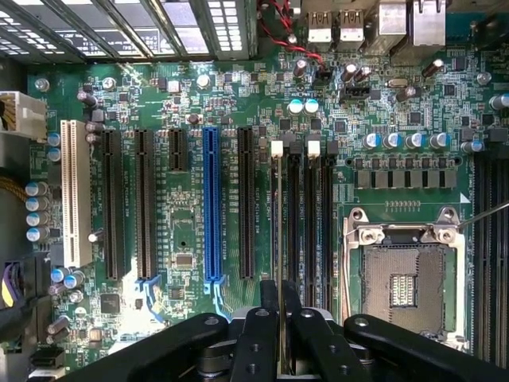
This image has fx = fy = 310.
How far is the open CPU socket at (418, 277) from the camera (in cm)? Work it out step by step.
True size ≈ 6.4 cm
Edge pixels: (360, 277), (464, 277)
Apparent size = 464 - 360 = 104 px
Depth = focal length * true size / apparent size = 310 * 6.4 / 104 = 19.1 cm
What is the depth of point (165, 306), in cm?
19.5
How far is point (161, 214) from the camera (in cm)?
19.4
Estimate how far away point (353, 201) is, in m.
0.191
